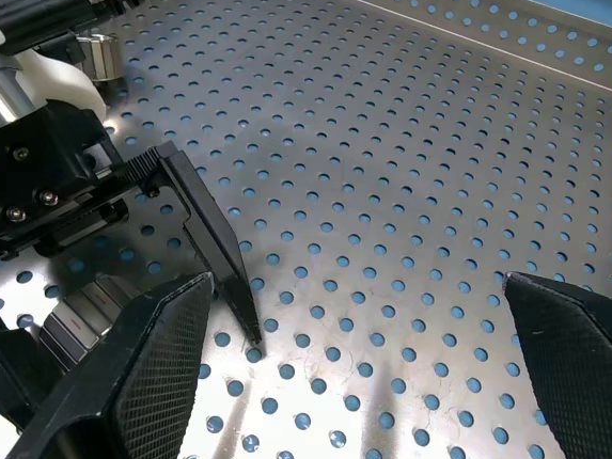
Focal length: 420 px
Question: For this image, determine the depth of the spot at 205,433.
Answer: Approx. 15.6 cm

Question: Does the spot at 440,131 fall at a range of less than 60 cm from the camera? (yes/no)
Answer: Yes

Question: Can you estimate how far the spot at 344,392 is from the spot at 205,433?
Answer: Approx. 5.7 cm

